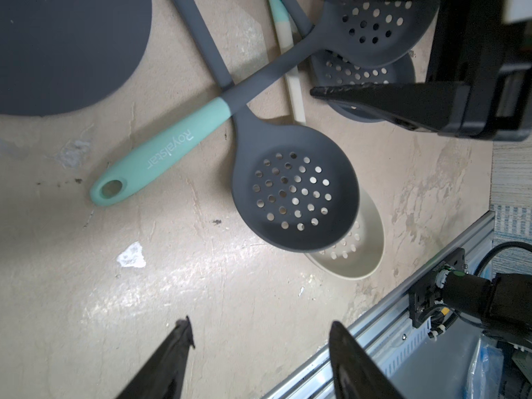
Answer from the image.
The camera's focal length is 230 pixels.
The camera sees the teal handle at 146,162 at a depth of 14.3 centimetres.
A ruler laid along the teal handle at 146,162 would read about 10.2 centimetres.
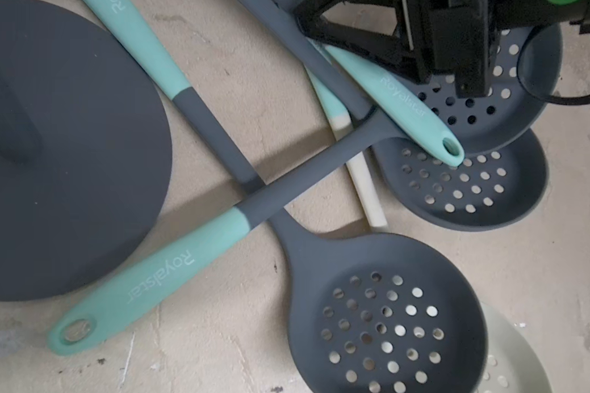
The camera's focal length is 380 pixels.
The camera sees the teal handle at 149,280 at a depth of 17.8 centimetres.
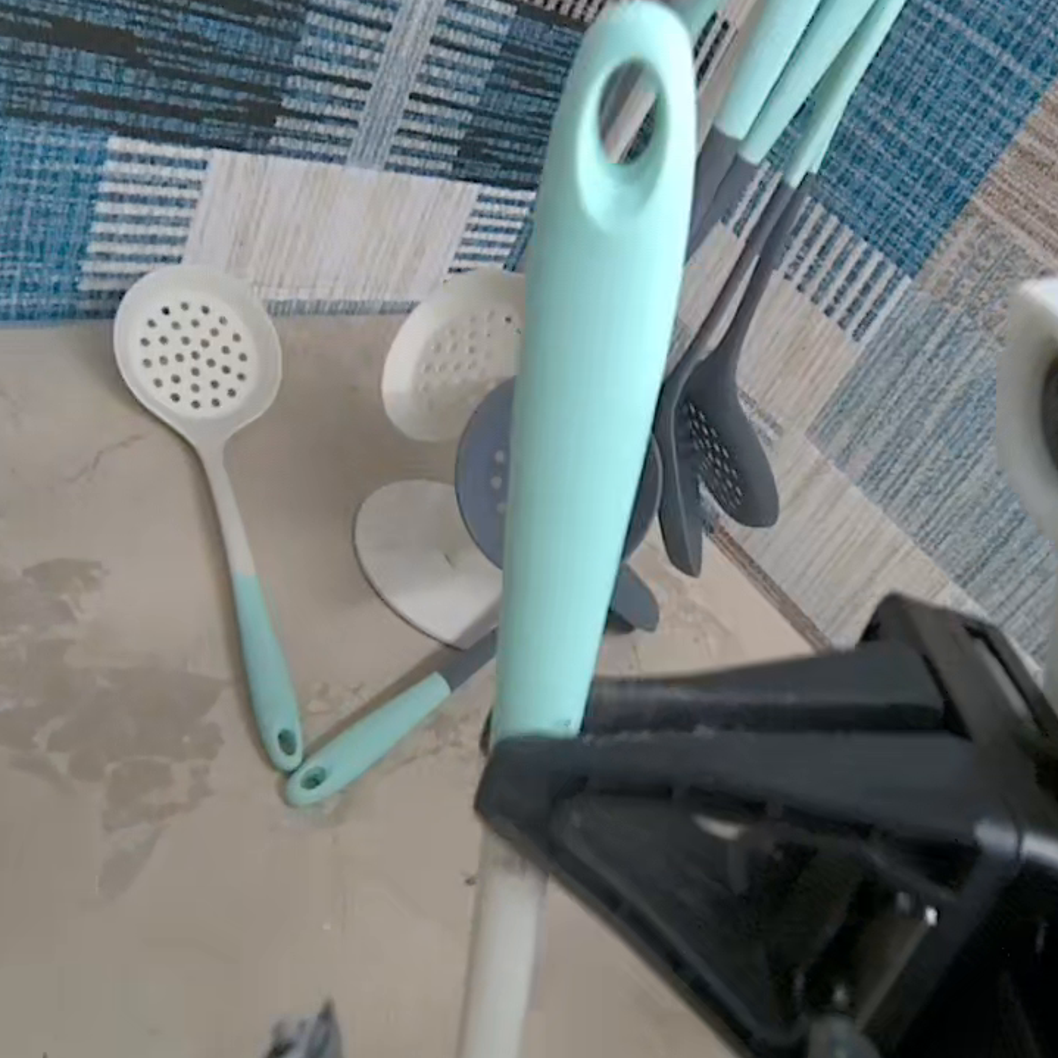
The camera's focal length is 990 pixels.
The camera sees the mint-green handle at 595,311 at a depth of 13.7 centimetres.
